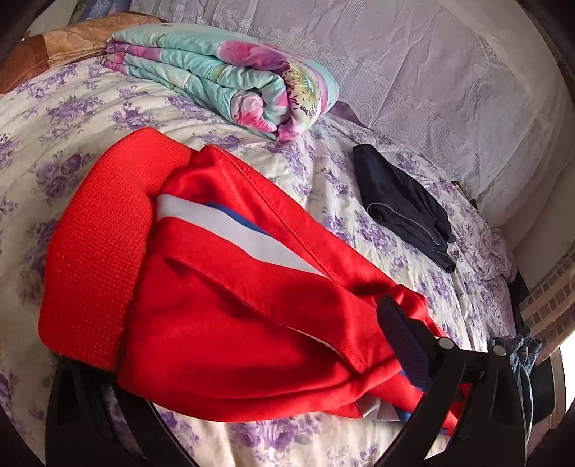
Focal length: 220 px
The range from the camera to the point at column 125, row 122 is 15.3 cm.
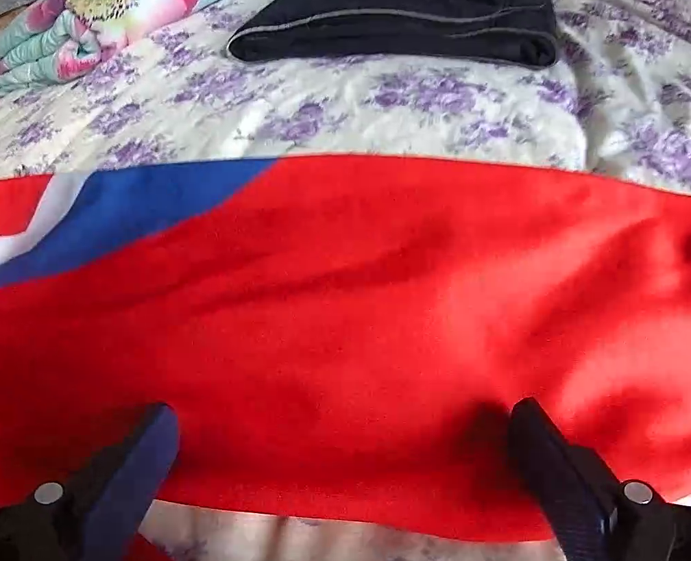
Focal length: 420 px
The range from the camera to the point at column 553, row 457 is 8.2 cm.
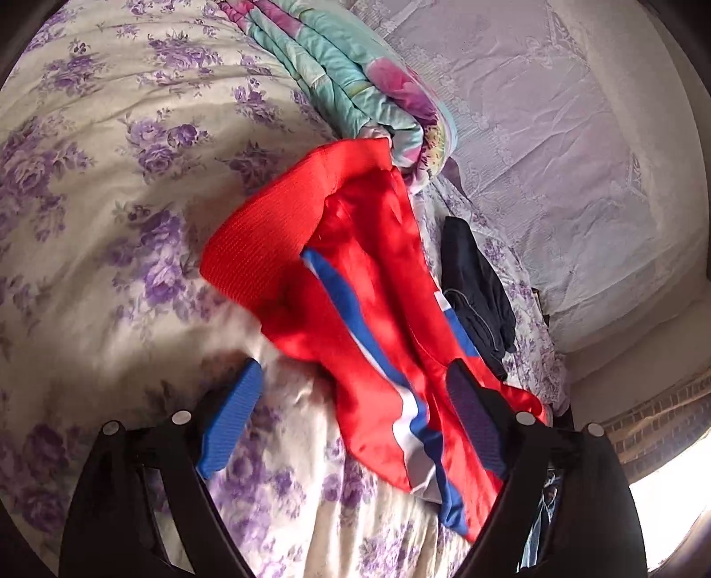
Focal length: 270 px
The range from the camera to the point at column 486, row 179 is 61.9 cm.
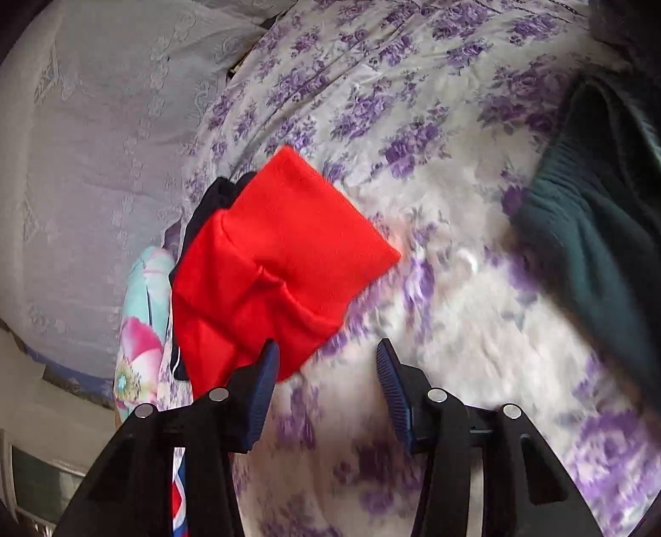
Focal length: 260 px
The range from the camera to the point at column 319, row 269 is 12.2 cm.
